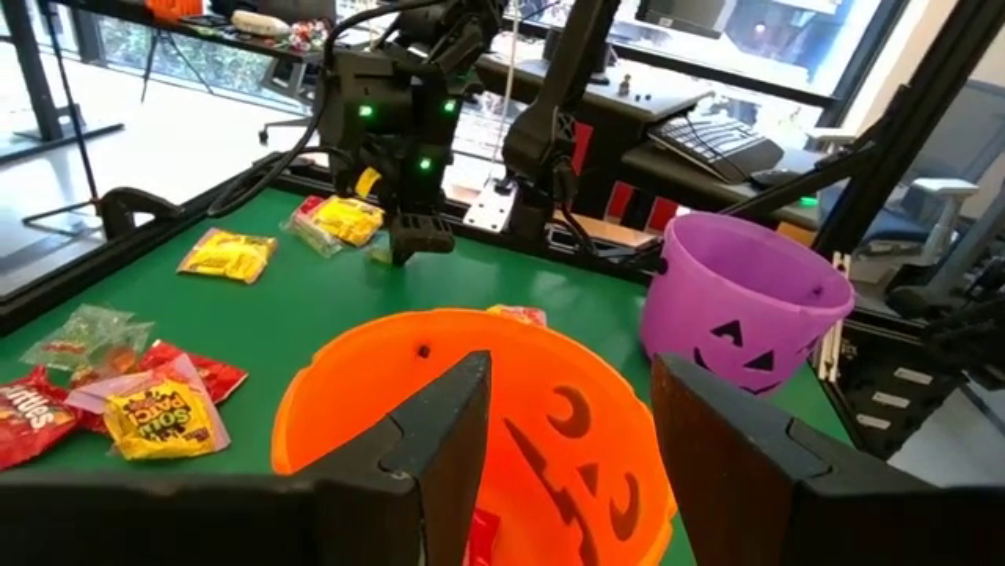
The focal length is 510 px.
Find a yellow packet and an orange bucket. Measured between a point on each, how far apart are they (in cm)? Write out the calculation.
Yellow packet: pixel (159, 423), depth ~ 32.3 cm
Orange bucket: pixel (570, 415), depth ~ 30.2 cm
Gap in the image plane ~ 26.1 cm
Depth gap = 32.3 - 30.2 = 2.1 cm
Straight-line distance = sqrt(gap in the image plane**2 + depth gap**2) = sqrt(26.1**2 + 2.1**2) = 26.2 cm
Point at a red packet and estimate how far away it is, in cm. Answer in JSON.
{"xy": [36, 417], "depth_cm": 31.5}
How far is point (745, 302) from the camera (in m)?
0.41
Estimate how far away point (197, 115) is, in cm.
309.0
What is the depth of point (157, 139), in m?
2.71
